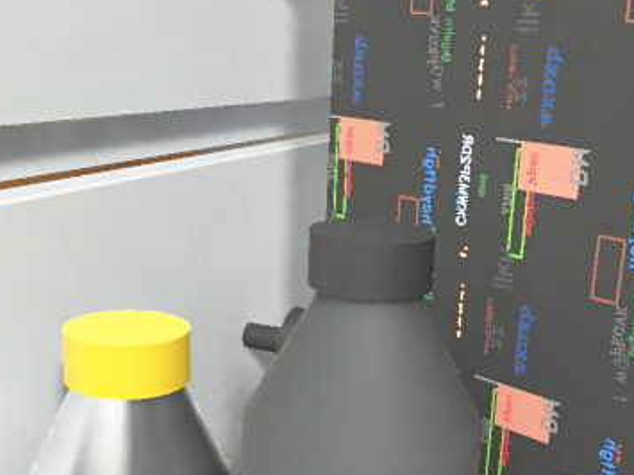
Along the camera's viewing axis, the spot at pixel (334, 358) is 8.6 in out.
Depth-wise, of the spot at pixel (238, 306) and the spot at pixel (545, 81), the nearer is the spot at pixel (545, 81).
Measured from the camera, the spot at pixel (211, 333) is 13.7 in away.
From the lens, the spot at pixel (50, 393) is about 10.5 in away.
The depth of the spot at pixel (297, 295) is 16.3 in.
